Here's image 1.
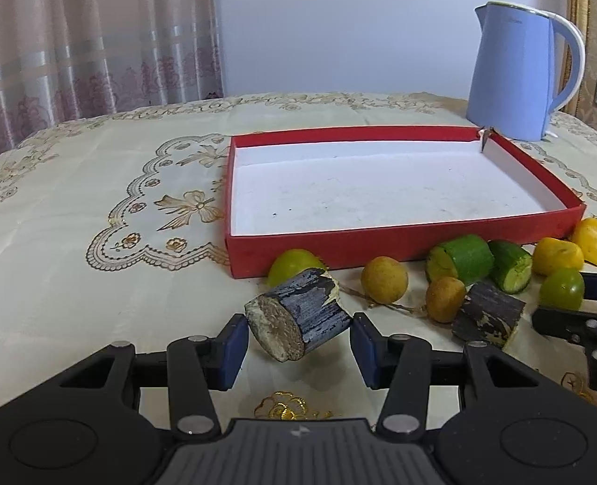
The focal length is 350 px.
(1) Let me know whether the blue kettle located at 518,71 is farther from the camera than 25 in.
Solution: Nope
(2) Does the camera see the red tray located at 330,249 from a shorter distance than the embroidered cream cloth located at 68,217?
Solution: Yep
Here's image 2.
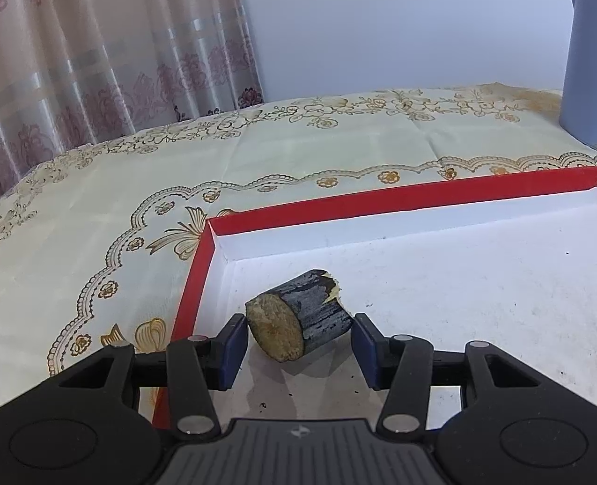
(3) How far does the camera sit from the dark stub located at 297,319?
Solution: Roughly 5.1 in
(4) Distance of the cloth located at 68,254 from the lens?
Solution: Roughly 10.9 in
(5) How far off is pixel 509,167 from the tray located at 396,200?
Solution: Roughly 5.9 in
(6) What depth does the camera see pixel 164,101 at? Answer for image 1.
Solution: Roughly 43.9 in
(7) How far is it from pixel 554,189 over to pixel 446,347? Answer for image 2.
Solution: Roughly 6.0 in
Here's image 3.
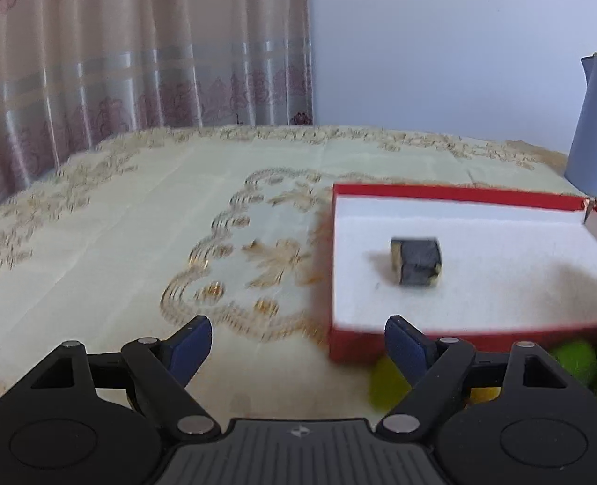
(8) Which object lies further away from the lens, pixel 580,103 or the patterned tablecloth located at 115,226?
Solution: Pixel 580,103
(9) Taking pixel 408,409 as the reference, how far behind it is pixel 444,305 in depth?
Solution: Roughly 6.6 in
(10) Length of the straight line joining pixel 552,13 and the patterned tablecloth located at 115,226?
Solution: Roughly 48.8 in
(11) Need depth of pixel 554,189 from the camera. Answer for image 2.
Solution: Roughly 8.0 in
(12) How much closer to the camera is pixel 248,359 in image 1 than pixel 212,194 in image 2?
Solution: 5.3 in
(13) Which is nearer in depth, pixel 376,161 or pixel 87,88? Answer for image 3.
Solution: Pixel 376,161
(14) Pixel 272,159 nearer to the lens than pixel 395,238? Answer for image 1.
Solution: Nope
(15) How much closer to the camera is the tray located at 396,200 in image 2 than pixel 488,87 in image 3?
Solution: 28.9 in
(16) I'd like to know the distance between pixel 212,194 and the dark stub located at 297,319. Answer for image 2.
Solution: Roughly 8.2 in
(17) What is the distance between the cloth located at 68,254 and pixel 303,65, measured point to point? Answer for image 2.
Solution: Roughly 39.8 in
